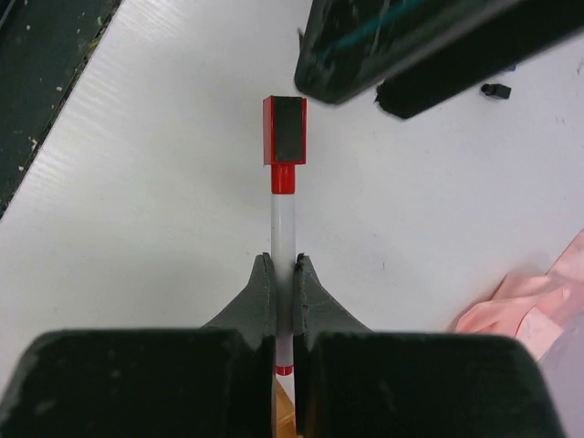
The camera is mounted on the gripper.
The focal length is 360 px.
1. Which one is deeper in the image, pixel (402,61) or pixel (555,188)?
pixel (555,188)
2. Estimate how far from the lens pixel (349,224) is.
33.7 cm
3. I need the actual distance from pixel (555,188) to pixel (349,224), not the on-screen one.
33.1 cm
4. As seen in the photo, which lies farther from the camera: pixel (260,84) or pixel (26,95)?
pixel (260,84)
